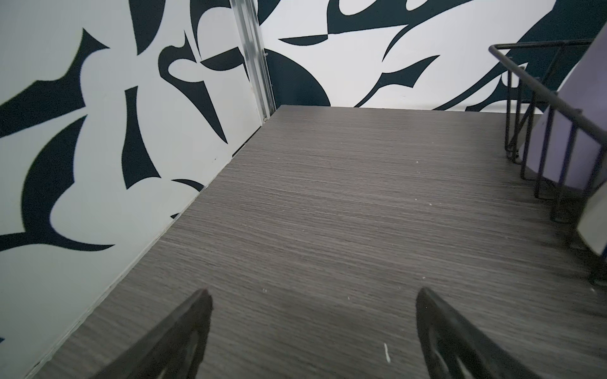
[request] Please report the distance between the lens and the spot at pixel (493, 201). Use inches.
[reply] Roughly 8.5 in from the viewpoint.
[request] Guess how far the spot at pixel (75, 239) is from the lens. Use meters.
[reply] 0.212 m.
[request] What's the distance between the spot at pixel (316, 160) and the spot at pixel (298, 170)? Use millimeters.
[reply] 31 mm or so.
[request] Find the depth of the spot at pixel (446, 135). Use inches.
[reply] 12.5 in from the camera.
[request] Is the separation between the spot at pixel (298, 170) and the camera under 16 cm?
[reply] No
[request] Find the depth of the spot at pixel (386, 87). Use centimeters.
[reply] Its depth is about 40.7 cm.
